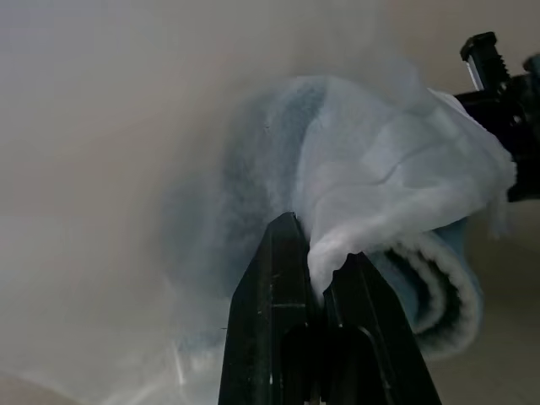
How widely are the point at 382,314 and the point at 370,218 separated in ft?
0.06

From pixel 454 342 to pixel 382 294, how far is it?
0.05 metres

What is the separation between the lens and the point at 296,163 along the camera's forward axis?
9.7 cm

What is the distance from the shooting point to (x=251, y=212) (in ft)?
0.34

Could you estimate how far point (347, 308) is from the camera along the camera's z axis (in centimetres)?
6.0

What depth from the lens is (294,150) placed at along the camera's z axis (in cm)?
9.9

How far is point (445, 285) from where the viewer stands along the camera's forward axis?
0.272ft

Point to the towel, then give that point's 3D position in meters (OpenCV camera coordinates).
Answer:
[430, 288], at (0.041, 0.021, 0.084)

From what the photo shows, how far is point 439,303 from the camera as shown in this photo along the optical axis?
0.283 ft

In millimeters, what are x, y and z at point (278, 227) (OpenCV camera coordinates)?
(2, 5, 79)

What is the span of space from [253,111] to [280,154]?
0.066 ft

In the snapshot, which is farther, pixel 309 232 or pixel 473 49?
pixel 473 49

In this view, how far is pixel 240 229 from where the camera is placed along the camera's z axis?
102 mm

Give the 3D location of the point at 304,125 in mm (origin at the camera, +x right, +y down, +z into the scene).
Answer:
(10, -24, 101)

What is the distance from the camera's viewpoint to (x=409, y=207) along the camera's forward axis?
0.07 m

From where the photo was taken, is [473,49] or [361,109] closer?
[361,109]
